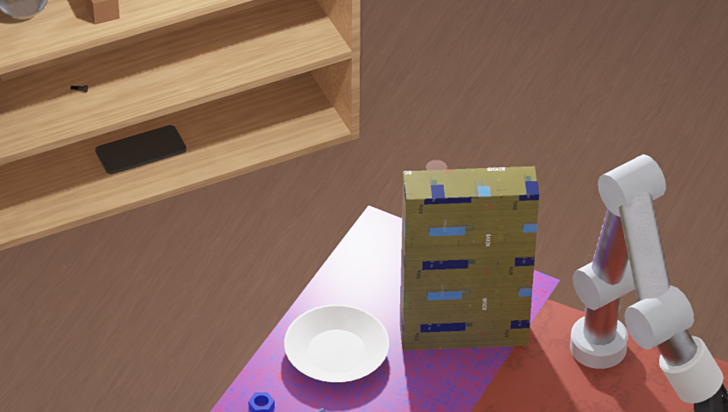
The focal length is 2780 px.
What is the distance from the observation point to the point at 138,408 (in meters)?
4.714

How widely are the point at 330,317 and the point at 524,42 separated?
4.889ft

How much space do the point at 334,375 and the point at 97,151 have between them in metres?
1.308

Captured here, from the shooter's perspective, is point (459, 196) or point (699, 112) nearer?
point (459, 196)

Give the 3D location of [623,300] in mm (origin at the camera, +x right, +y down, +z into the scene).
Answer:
(457, 167, 4899)

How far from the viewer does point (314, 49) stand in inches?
198.01

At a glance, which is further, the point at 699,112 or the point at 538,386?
the point at 699,112

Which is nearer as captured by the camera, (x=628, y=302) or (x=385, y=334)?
(x=385, y=334)

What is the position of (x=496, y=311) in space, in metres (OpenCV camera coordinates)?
(0.188, 0.149, 3.939)

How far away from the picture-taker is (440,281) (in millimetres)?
3888

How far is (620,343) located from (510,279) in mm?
193

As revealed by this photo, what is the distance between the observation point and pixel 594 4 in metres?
5.459

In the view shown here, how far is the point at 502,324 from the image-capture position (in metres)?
3.959

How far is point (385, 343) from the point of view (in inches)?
156.19

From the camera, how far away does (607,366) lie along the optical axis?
3959 mm

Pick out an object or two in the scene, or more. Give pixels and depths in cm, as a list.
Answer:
- box (467, 257): 385.8 cm
- plate (336, 342): 399.1 cm

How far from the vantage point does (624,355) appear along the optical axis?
397.4cm

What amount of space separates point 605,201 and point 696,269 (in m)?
1.261
